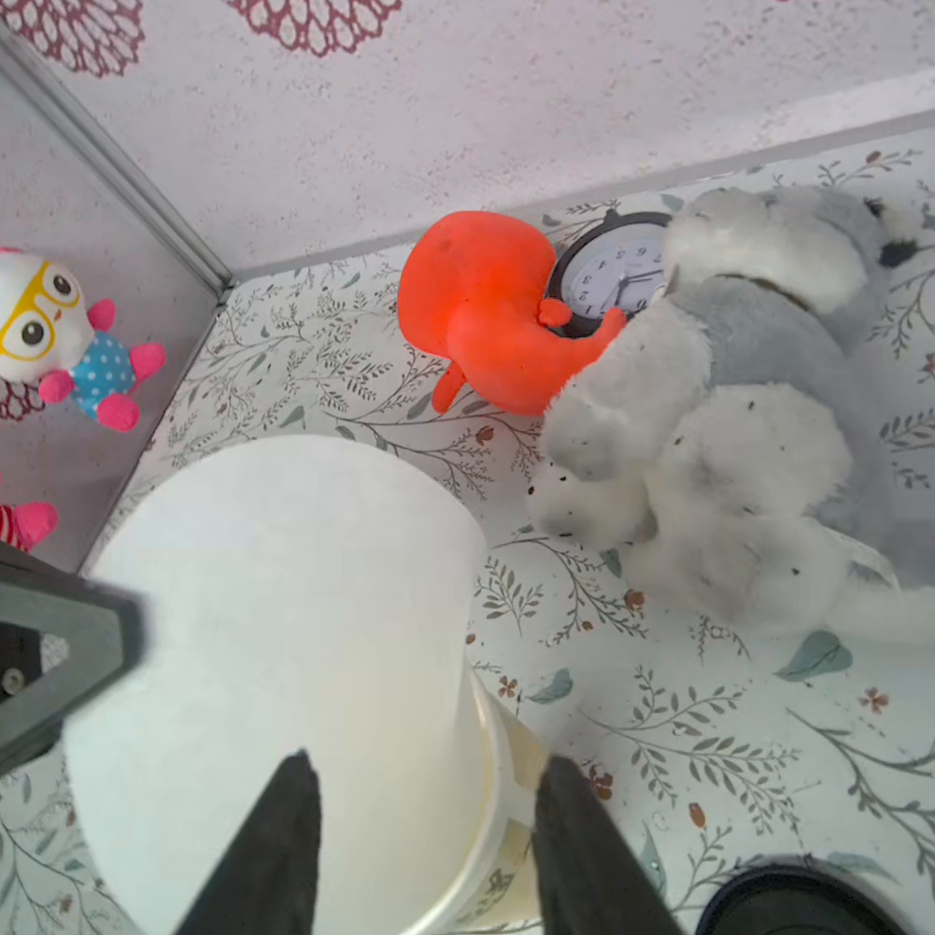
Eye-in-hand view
Q1. Left of the end effector or right of it, where's the orange plush at [474, 308]? Tell me briefly.
A1. The orange plush at [474, 308]? right.

Q2. Along the approach direction, how far is the orange plush at [474, 308] past the fingertips? A rough figure will do. Tell me briefly.
A2. 37 cm more.

